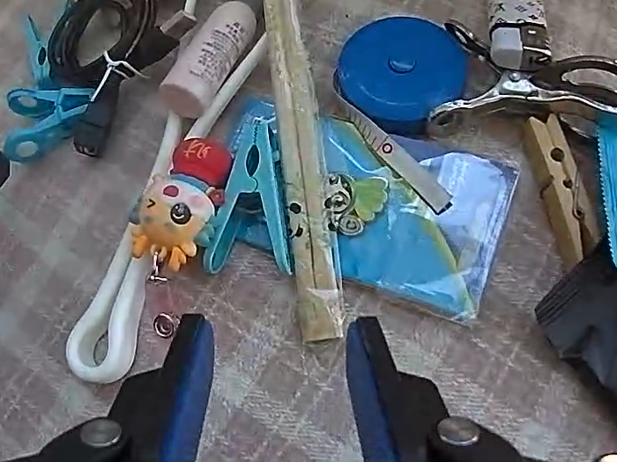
With x increasing to the right across the image, is the x-coordinate of the blue tape measure less than that of the metal clip? yes
Which half of the picture would contain the pink tube, left or right, after a flip that keeps the left and right edges where they are? left
If a robot misplaced the cartoon badge reel onto the blue tape measure's location, which direction in the image fixes it, right or left? left
If I crop a thin strip at a time from the right side, which of the metal clip or the cartoon badge reel stays in the picture longer? the cartoon badge reel
If someone looks at this photo as it is, which side, right or left, should they search for the pink tube? left
